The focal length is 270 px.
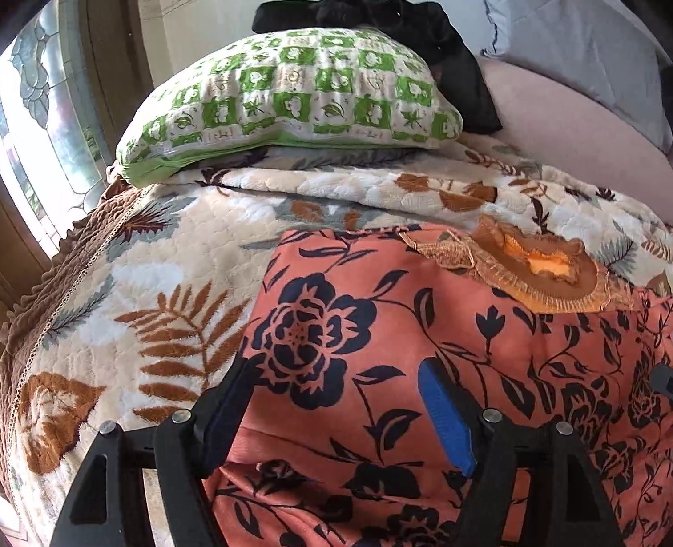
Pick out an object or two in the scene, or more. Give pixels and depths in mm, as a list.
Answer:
- orange floral garment (380, 339): 139 mm

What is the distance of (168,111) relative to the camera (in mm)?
259

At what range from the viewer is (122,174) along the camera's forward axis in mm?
299

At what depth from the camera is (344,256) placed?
0.175m

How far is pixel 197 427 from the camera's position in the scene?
6.5 centimetres

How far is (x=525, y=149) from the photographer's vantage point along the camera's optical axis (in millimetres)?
353

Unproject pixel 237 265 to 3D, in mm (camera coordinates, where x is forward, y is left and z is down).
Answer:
(225, 85, -7)

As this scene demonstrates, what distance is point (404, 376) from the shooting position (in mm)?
128

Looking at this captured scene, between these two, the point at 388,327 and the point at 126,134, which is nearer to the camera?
the point at 388,327

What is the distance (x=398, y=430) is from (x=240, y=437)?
76 millimetres

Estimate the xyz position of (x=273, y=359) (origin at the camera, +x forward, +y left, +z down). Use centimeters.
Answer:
(13.7, 3.4, 4.5)

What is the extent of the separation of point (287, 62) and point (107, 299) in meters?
0.337

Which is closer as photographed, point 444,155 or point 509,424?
point 509,424

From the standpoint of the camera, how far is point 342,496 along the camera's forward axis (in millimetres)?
100

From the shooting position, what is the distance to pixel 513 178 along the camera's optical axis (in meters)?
0.325

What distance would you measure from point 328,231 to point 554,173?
1.445ft

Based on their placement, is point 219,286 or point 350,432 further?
point 219,286

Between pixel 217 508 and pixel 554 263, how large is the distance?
32.8 centimetres
